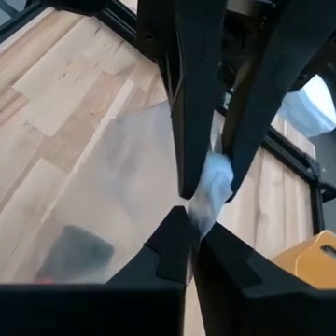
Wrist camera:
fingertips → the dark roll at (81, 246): 30 cm
